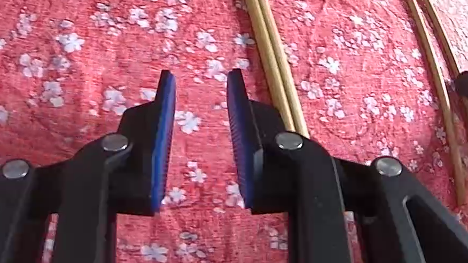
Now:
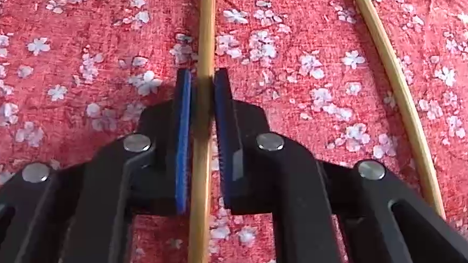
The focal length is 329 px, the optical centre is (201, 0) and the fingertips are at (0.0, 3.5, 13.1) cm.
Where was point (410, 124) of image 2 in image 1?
[288, 98]
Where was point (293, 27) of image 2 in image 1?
[195, 8]
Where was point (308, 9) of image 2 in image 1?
out of view
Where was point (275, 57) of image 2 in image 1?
[176, 31]
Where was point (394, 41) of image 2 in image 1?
[283, 30]
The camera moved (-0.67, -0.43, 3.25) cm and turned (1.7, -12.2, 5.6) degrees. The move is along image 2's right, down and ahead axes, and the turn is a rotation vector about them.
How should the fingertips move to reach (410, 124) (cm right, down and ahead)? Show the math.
Same point in image 1: (288, 98)
Lens distortion: too large to triangulate
Depth ≈ 11.2 cm
Right of the camera ≈ 8.9 cm
Down from the camera ≈ 5.3 cm
From the fingertips = (right, down, depth) - fingertips = (8.9, 5.3, 11.2) - (0.0, 3.5, 13.1) = (8.9, 1.8, -1.9) cm
Between the fingers? no
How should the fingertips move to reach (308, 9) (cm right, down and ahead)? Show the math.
Same point in image 1: out of view, so can't triangulate
Depth ≈ 15.5 cm
Right of the camera ≈ 5.2 cm
Down from the camera ≈ 0.4 cm
From the fingertips = (right, down, depth) - fingertips = (5.2, 0.4, 15.5) - (0.0, 3.5, 13.1) = (5.2, -3.1, 2.4) cm
Between the fingers? no
